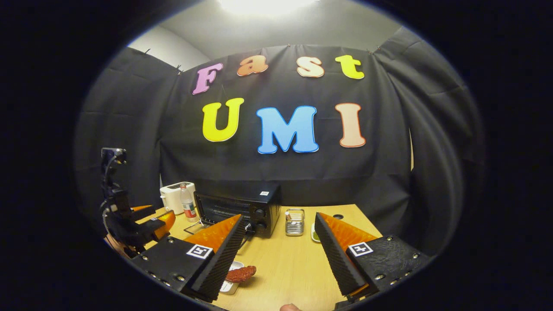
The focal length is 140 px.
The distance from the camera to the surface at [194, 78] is 857mm.
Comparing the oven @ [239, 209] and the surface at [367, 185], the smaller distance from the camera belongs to the oven @ [239, 209].
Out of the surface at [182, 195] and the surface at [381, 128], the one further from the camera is the surface at [381, 128].
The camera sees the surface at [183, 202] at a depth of 505mm.
